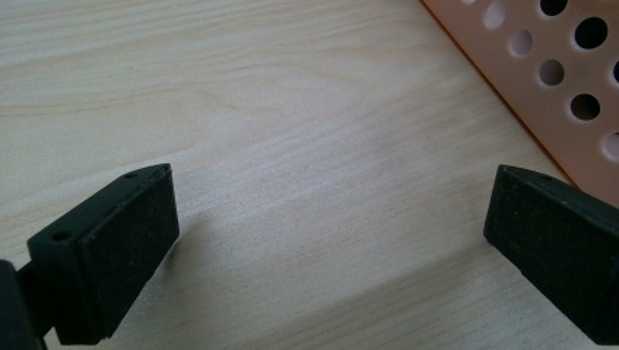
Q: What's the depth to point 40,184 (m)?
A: Roughly 0.089 meters from the viewpoint.
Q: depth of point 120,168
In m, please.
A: Its depth is about 0.094 meters.
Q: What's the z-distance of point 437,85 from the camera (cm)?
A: It's about 11.1 centimeters away.
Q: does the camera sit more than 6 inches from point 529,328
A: no
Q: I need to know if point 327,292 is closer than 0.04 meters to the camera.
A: no
